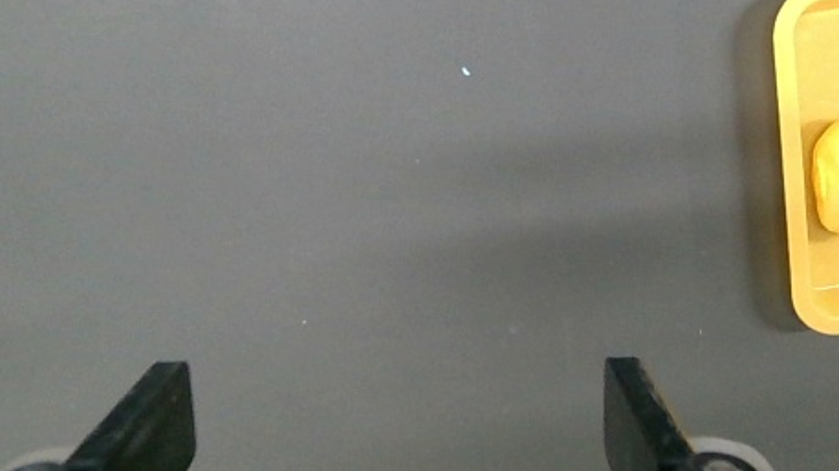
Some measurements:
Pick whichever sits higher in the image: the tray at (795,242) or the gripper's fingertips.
In the image, the tray at (795,242) appears higher than the gripper's fingertips.
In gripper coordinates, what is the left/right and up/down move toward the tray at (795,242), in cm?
In the tool frame, pointing the fingers straight at the tray at (795,242) calls for a shift of 26.8 centimeters to the right and 4.6 centimeters down.
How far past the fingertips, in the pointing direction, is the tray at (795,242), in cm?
35.5 centimeters from the fingertips.
